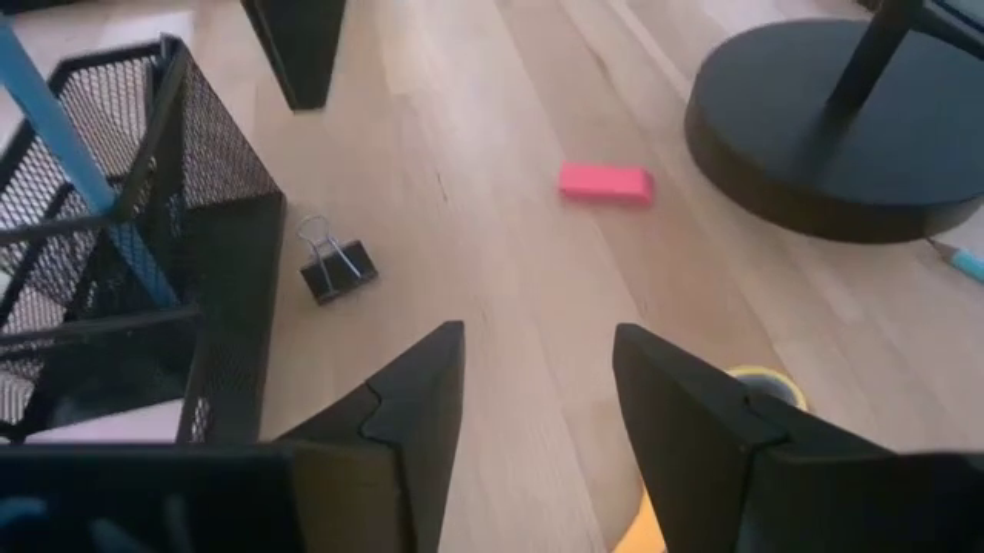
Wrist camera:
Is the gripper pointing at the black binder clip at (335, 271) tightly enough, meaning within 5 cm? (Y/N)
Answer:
N
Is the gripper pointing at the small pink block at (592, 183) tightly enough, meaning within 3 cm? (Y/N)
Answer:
N
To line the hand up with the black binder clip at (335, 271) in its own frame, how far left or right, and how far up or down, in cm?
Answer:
8.7 cm left, 2.8 cm down
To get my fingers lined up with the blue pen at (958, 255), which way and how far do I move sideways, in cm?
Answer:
20.2 cm right
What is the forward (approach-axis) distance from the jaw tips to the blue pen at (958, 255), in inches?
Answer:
4.6 in
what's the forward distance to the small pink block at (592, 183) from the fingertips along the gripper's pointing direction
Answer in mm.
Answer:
171 mm
